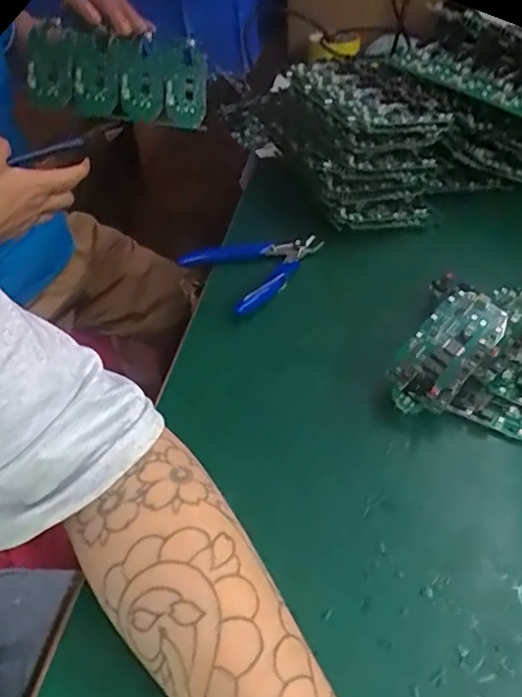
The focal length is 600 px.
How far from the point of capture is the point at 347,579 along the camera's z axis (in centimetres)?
31.3

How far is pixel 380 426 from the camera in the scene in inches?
15.40

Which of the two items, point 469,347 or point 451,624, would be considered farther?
point 469,347

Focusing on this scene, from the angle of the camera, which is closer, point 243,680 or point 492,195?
point 243,680

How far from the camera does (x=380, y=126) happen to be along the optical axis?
520 millimetres

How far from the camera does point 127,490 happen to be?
27.5 cm

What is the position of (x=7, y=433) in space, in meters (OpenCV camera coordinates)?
(-0.109, 0.036, 0.254)

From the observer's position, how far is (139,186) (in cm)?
140.9

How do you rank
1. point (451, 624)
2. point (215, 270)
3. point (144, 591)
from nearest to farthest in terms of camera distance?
point (144, 591)
point (451, 624)
point (215, 270)

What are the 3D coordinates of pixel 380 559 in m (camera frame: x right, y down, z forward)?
(0.064, 0.113, 0.319)

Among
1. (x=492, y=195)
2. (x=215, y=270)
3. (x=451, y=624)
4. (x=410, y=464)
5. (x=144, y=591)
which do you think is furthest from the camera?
(x=492, y=195)

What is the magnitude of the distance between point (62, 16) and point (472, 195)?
465 millimetres

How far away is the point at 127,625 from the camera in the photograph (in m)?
0.26

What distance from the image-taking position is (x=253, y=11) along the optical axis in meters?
0.92

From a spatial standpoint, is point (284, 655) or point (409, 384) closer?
point (284, 655)

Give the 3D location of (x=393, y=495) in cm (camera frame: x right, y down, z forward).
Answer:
(7.7, 8.5, 34.7)

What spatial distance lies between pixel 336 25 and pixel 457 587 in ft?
3.08

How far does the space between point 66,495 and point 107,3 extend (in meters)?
0.57

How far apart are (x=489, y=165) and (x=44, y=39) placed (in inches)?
18.65

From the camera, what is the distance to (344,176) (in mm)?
529

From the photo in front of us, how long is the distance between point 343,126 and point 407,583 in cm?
40.3

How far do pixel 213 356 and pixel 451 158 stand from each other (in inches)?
11.99

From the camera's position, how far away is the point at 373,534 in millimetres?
329
